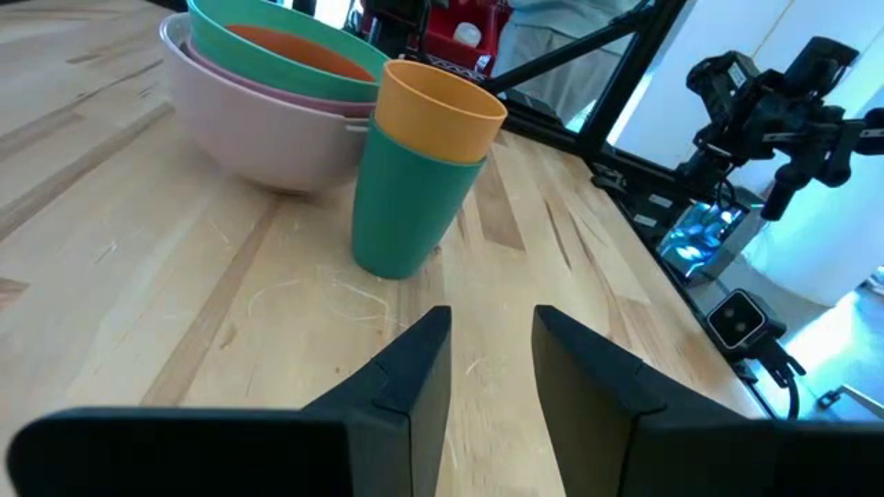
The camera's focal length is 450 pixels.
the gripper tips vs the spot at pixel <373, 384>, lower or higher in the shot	higher
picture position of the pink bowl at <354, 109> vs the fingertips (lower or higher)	higher
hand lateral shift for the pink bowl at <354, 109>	left: 0.072 m
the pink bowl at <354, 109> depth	0.297 m
